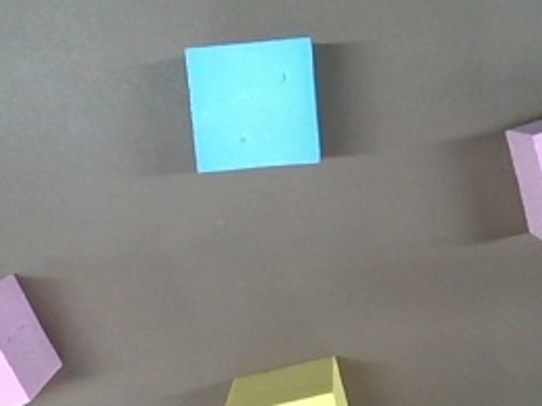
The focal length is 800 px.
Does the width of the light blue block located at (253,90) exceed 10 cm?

no

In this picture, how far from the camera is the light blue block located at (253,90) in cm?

38.5

